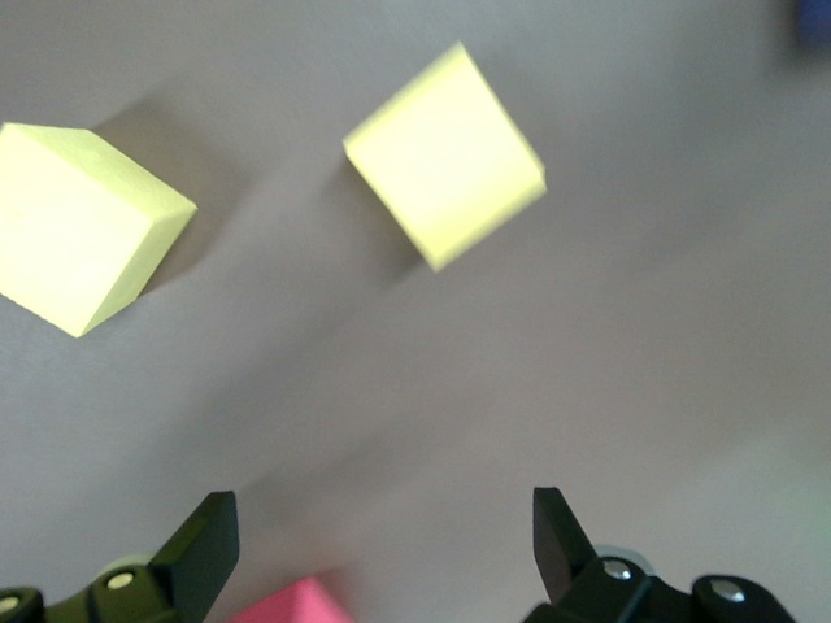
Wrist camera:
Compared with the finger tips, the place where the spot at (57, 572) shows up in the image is lower.
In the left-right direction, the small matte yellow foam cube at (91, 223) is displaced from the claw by 12 cm left.
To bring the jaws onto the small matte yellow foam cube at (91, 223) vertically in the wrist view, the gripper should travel 9 cm up.
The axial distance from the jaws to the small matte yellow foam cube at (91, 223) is 4 cm.
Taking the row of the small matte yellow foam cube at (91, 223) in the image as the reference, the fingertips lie below it.
